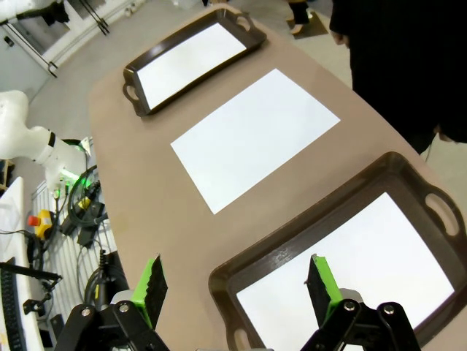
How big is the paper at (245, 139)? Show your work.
Physical size ~ 30.2 cm
Opposite edges: (192, 179), (308, 93)
Size in pixels = sqrt((308 - 192)**2 + (179 - 93)**2) = 144 px
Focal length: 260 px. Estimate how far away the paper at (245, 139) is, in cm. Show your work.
Distance = focal length * physical size / size in pixels = 260 * 30.2 / 144 = 54.5 cm
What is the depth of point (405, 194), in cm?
37.6
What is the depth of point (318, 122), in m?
0.49
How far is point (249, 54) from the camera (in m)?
0.62
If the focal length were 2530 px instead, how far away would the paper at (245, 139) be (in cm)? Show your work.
Distance = focal length * physical size / size in pixels = 2530 * 30.2 / 144 = 530.6 cm
